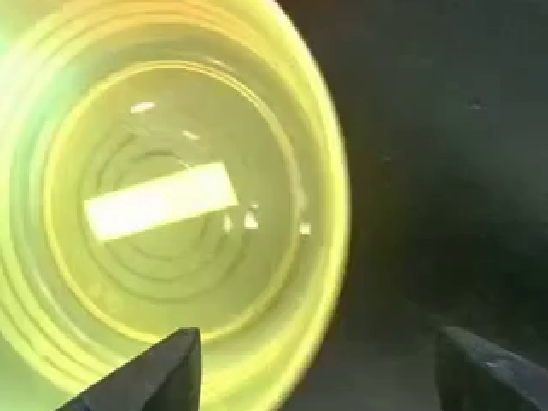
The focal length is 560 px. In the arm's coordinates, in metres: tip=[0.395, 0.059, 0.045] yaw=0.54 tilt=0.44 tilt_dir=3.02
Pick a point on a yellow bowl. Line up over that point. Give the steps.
Yellow bowl: pixel (101, 200)
Going straight down, the gripper lands at: (371, 320)
Offset right in the image ~ -0.078 m
Offset up in the image ~ 0.032 m
Image right, in the arm's axes = (cos(yaw), sin(yaw)) = (cos(0.54), sin(0.54)) = (0.858, 0.514)
Image up, in the arm's axes = (-sin(yaw), cos(yaw)) = (-0.514, 0.858)
Move = offset right * image right + offset up * image up = -0.078 * (0.858, 0.514) + 0.032 * (-0.514, 0.858) = (-0.083, -0.013) m
Goal = tip + move = (0.395, 0.059) + (-0.083, -0.013) = (0.312, 0.046) m
Distance to move = sqrt((-0.083)**2 + (-0.013)**2) = 0.084 m
Already lined up (within 0.02 m)? 0.084 >= 0.02, so no
